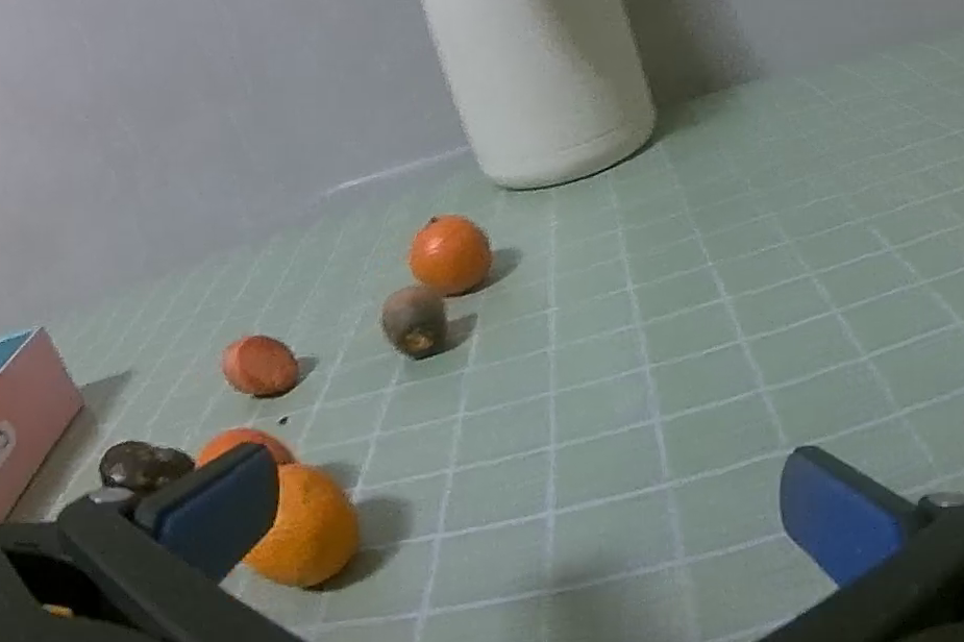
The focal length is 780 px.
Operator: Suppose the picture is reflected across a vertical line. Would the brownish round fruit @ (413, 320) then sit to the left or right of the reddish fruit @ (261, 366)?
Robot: left
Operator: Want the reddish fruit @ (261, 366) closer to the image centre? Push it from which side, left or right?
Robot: left
